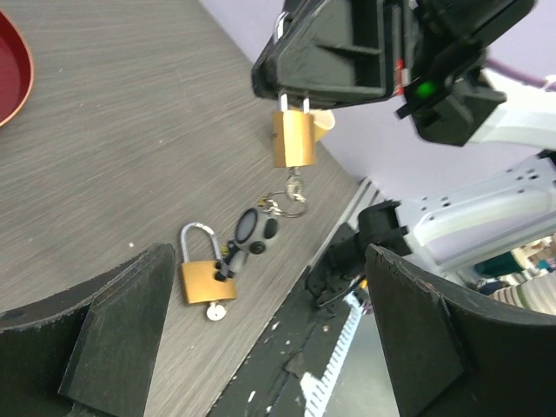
The surface at (440, 165) closer than the surface at (285, 177)? Yes or no? no
From this vantage point, how far off is the surface at (220, 71)? No need to be exact. Spell it out. sixty-seven centimetres
Estimate the camera's range to the surface at (281, 88). No need to be exact. Spell it out. fifteen centimetres
